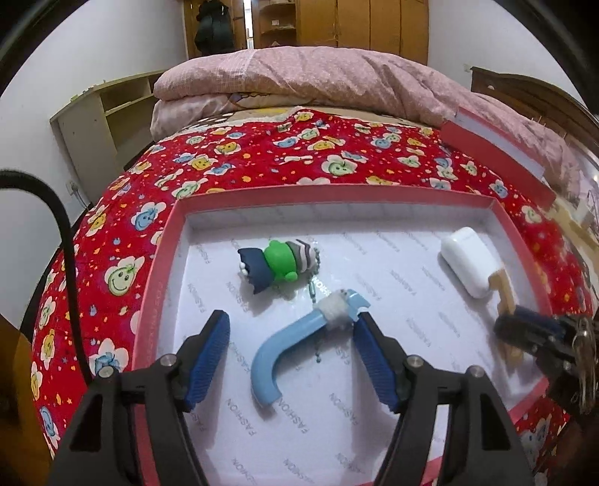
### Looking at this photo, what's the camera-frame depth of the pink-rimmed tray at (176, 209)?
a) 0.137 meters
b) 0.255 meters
a

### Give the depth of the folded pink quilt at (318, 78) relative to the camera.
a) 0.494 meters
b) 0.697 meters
a

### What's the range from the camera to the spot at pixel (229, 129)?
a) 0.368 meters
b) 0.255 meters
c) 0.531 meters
a

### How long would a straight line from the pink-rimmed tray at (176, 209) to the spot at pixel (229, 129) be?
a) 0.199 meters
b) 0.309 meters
b

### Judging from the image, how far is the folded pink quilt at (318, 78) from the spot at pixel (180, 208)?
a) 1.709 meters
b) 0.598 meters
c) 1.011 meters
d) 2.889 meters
b

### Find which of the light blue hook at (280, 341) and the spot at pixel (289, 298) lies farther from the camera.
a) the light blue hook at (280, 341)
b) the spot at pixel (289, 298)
b

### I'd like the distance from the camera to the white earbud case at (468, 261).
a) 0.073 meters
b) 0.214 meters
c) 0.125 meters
c

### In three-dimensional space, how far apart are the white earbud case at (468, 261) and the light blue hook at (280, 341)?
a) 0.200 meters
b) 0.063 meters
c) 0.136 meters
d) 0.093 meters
c

